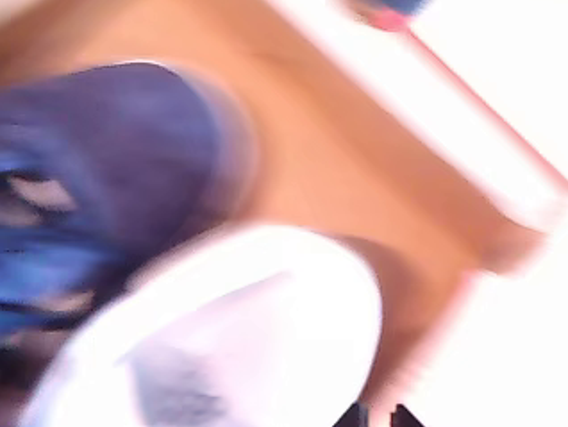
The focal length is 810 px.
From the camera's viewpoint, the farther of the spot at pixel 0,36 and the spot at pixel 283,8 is the spot at pixel 0,36.
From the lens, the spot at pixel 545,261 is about 34.5 cm away.
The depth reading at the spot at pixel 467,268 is 33.8 cm.
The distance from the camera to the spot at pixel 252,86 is 34.6 cm.
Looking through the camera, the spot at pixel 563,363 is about 33.4 cm away.
